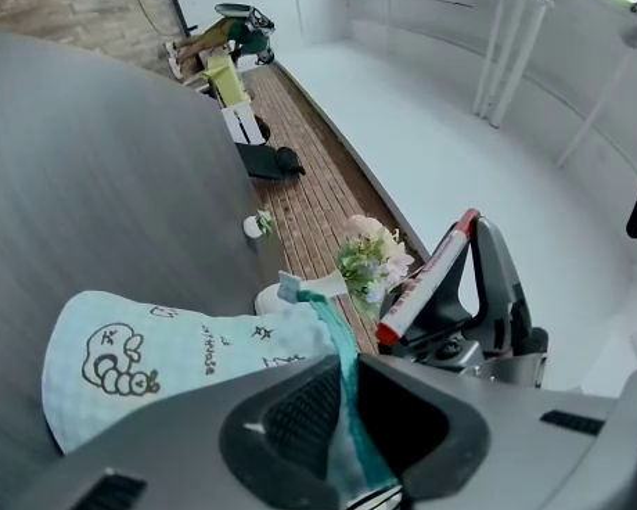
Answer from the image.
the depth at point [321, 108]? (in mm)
1731
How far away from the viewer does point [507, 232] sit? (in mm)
875
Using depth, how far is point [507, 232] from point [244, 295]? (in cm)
129.0
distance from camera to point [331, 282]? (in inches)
17.8
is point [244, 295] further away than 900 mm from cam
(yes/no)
No.
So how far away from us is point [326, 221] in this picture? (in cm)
126.6
